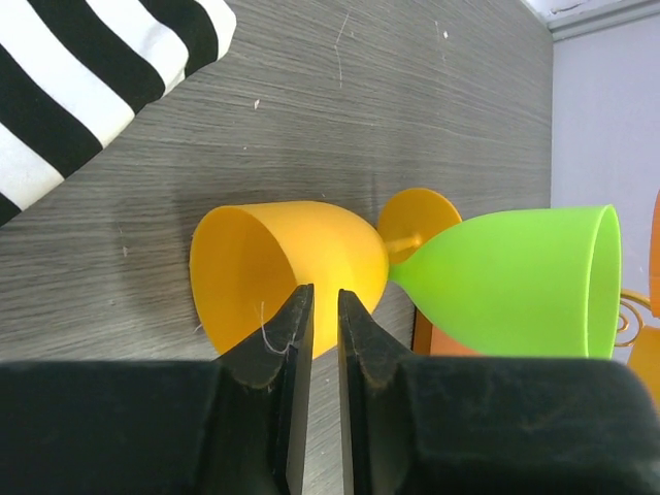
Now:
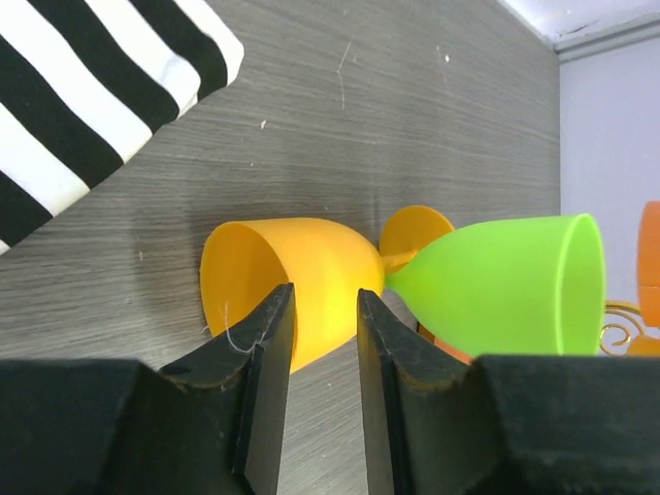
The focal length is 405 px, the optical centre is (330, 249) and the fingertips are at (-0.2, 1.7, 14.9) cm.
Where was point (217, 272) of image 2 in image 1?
[208, 265]
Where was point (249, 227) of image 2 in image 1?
[244, 211]
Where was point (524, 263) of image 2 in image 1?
[548, 259]
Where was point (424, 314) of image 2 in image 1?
[432, 310]
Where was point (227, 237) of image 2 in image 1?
[219, 224]
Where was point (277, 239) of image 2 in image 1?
[277, 225]
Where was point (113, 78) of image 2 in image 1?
[88, 50]
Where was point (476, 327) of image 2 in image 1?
[492, 326]
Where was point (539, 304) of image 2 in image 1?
[566, 305]
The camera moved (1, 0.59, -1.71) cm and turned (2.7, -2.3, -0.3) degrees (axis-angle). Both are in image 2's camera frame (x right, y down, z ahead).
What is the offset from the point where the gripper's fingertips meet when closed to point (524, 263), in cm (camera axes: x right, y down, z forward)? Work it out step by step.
In image 1: (548, 259)
Lens distortion: small
Without the rotation = (548, 259) rotated by (-2.7, 2.3, 0.3) degrees = (570, 280)
Shift in x = 570 - 524 = 46 px
Pixels from centre = 570 - 330 = 240 px
Depth = (focal length × move right - pixels from centre × move ahead) / shift = (405 × 1 - 240 × (-1.71)) / 46 = (405 - (-410.4)) / 46 = 815.4 / 46 = 17.7 cm
Right of the camera = (x - centre x) × depth / focal length = (524 - 330) × 17.7 / 405 = 8.5 cm
Down from the camera = (y - centre y) × depth / focal length = (263 - 249) × 17.7 / 405 = 0.6 cm
From the fingertips = (right, down, depth) - fingertips = (8.5, 0.6, 17.7) - (-0.2, 1.7, 14.9) = (8.7, -1.1, 2.8) cm
If I closed now, would that point be between the fingertips? no
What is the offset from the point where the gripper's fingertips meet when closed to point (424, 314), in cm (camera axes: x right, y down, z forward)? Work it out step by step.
In image 1: (432, 310)
Lens distortion: small
Without the rotation = (432, 310) rotated by (-2.7, 2.3, 0.3) degrees = (450, 331)
Shift in x = 450 - 424 = 26 px
Pixels from centre = 450 - 330 = 120 px
Depth = (focal length × move right - pixels from centre × move ahead) / shift = (405 × 1 - 120 × (-1.71)) / 26 = (405 - (-205.2)) / 26 = 610.2 / 26 = 23.5 cm
Right of the camera = (x - centre x) × depth / focal length = (424 - 330) × 23.5 / 405 = 5.5 cm
Down from the camera = (y - centre y) × depth / focal length = (314 - 249) × 23.5 / 405 = 3.8 cm
From the fingertips = (right, down, depth) - fingertips = (5.5, 3.8, 23.5) - (-0.2, 1.7, 14.9) = (5.7, 2.1, 8.6) cm
If I closed now, would that point be between the fingertips? no
